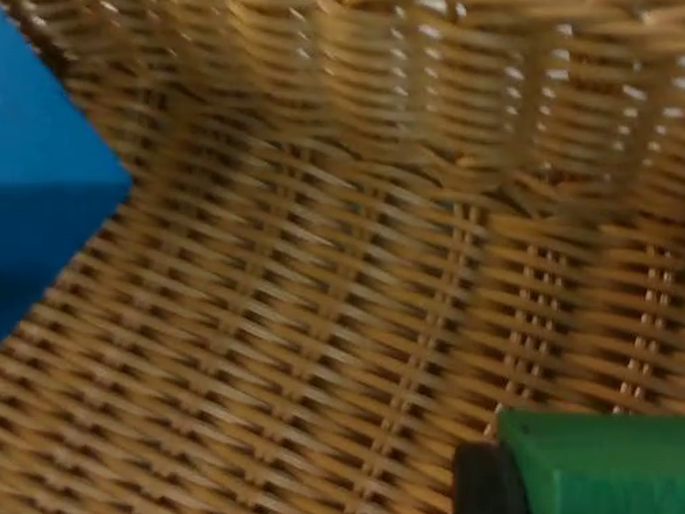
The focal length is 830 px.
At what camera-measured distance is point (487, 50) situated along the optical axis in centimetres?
17.4

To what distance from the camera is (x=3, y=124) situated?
133 mm

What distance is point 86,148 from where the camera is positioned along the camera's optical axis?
0.143 m

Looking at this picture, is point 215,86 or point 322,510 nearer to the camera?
point 322,510

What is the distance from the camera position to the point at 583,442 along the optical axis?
101mm

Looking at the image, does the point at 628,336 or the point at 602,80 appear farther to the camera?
the point at 628,336

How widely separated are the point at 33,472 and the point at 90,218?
10.0 centimetres

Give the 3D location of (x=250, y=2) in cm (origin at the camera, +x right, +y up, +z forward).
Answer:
(-2.1, 5.9, 19.4)

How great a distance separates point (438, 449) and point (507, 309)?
3.8 cm

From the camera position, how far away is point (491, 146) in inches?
7.72

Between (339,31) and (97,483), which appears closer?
(339,31)

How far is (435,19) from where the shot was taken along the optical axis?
17.2cm

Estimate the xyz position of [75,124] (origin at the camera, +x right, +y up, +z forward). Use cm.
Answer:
(-4.6, 2.3, 14.7)

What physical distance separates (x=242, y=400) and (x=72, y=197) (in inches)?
3.41

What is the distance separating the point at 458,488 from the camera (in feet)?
0.335

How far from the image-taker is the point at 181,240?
0.731 ft

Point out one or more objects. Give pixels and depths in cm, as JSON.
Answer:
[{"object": "basket floor", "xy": [343, 312], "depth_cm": 20.7}, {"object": "green cube", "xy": [668, 492], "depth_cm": 8.1}, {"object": "blue cube", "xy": [2, 189], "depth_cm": 12.4}]

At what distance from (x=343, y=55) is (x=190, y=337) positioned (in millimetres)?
81
